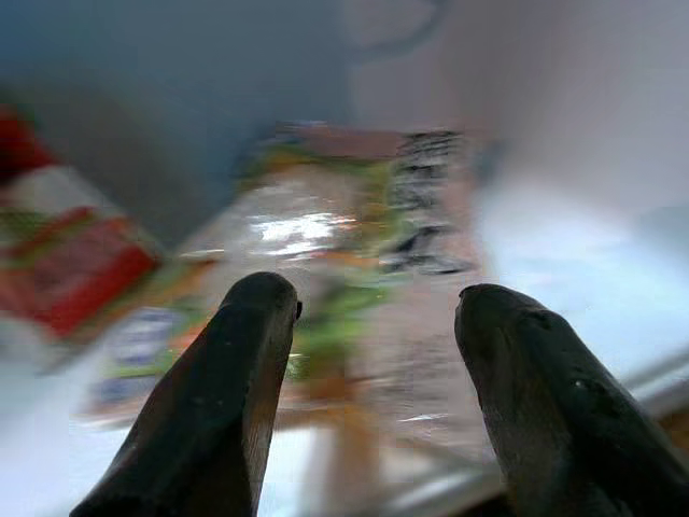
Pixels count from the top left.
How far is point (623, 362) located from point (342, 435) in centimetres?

10 cm

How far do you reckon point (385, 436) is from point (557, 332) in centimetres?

7 cm

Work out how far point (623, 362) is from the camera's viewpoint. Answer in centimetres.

15 cm

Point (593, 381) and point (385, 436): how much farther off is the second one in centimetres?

7 cm

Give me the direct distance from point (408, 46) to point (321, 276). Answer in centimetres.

15 cm

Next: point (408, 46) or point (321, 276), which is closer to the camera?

point (321, 276)

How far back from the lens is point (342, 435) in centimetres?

13 cm

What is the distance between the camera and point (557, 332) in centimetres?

7 cm

